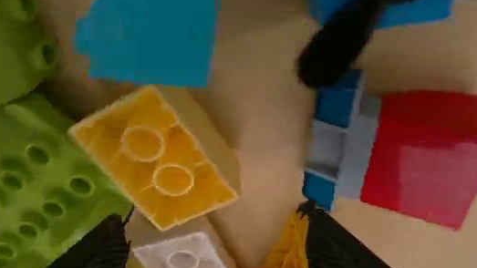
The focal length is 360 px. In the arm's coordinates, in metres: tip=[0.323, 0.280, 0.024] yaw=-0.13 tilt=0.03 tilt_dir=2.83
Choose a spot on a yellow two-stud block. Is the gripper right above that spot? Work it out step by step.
Yellow two-stud block: pixel (172, 164)
Where the gripper would land: (218, 177)
Gap right in the image: about -0.014 m
Gap up in the image: about 0.006 m
Image right, in the arm's axes = (cos(yaw), sin(yaw)) = (cos(-0.13), sin(-0.13)) = (0.992, -0.130)
Image up, in the arm's axes = (-sin(yaw), cos(yaw)) = (0.130, 0.992)
Move = gap right * image right + gap up * image up = -0.014 * (0.992, -0.130) + 0.006 * (0.130, 0.992) = (-0.013, 0.008) m
Target = tip + move = (0.323, 0.280) + (-0.013, 0.008) = (0.310, 0.288) m
Length of the move = sqrt((-0.013)^2 + 0.008^2) = 0.015 m
Lined up (within 0.02 m)? 0.015 < 0.02, so yes
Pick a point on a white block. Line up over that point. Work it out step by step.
White block: pixel (193, 267)
Where the gripper would land: (218, 177)
Gap right in the image: about -0.011 m
Gap up in the image: about -0.056 m
Image right, in the arm's axes = (cos(yaw), sin(yaw)) = (cos(-0.13), sin(-0.13)) = (0.992, -0.130)
Image up, in the arm's axes = (-sin(yaw), cos(yaw)) = (0.130, 0.992)
Move = gap right * image right + gap up * image up = -0.011 * (0.992, -0.130) + (-0.056) * (0.130, 0.992) = (-0.018, -0.054) m
Target = tip + move = (0.323, 0.280) + (-0.018, -0.054) = (0.305, 0.226) m
Length of the move = sqrt((-0.018)^2 + (-0.054)^2) = 0.057 m
Lined up to begin with (within 0.02 m)? 0.057 >= 0.02, so no
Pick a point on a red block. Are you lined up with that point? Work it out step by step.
Red block: pixel (426, 158)
Where the gripper would land: (218, 177)
Gap right in the image: about 0.061 m
Gap up in the image: about 0.012 m
Image right, in the arm's axes = (cos(yaw), sin(yaw)) = (cos(-0.13), sin(-0.13)) = (0.992, -0.130)
Image up, in the arm's axes = (-sin(yaw), cos(yaw)) = (0.130, 0.992)
Move = gap right * image right + gap up * image up = 0.061 * (0.992, -0.130) + 0.012 * (0.130, 0.992) = (0.062, 0.004) m
Target = tip + move = (0.323, 0.280) + (0.062, 0.004) = (0.385, 0.284) m
Length of the move = sqrt(0.062^2 + 0.004^2) = 0.062 m
Lined up (within 0.02 m)? 0.062 >= 0.02, so no
